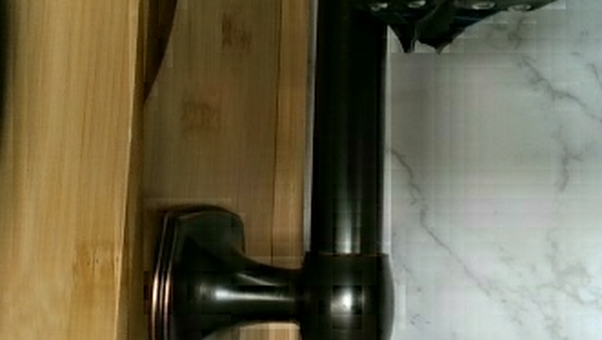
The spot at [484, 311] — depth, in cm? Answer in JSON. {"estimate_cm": 20.2}
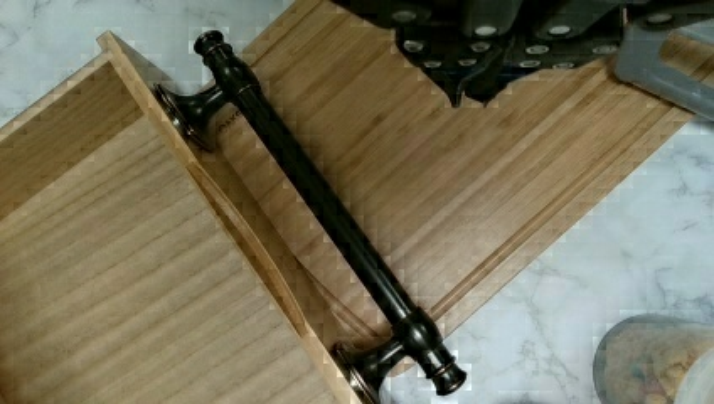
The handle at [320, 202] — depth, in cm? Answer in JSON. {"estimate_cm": 36.5}
